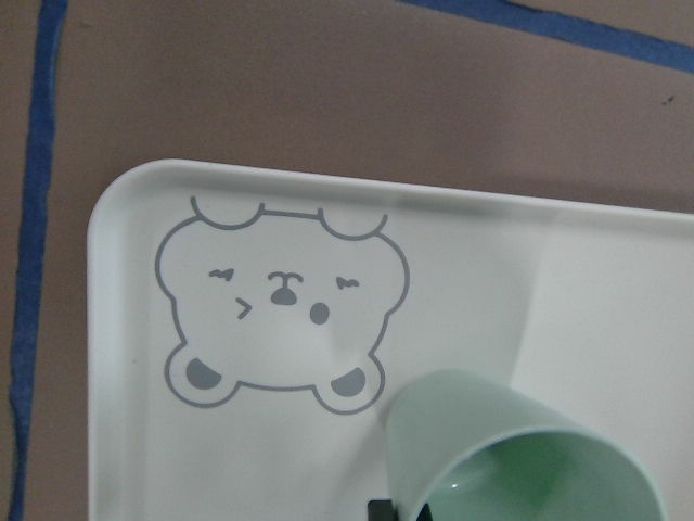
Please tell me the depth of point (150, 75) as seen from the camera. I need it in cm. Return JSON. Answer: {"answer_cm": 18.7}
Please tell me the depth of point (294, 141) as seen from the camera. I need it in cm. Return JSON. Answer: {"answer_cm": 19.6}
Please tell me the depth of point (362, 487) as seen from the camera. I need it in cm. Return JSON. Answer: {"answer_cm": 23.0}
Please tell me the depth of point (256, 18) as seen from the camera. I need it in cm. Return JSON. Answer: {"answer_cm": 18.6}
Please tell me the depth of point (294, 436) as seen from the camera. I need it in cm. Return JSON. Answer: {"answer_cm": 22.1}
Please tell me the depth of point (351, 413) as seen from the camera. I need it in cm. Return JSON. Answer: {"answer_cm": 22.2}
